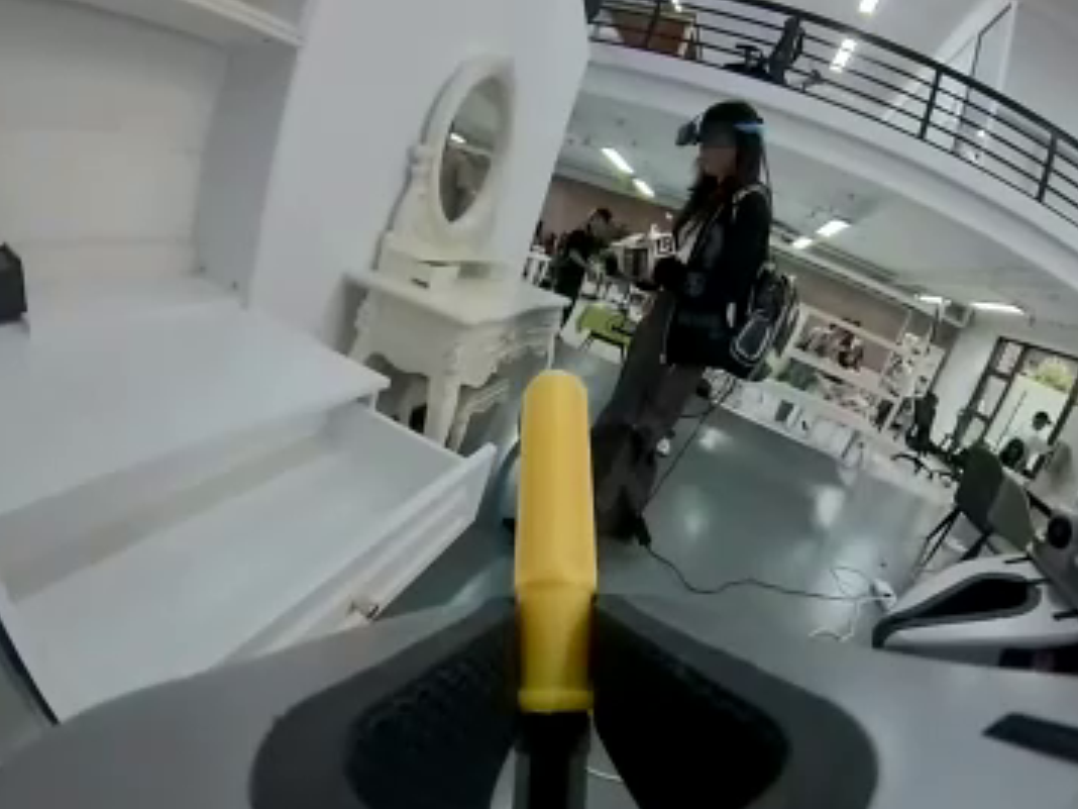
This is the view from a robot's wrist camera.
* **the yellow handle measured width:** 2.0 centimetres
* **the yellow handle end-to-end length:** 9.0 centimetres
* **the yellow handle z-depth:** 11.8 centimetres
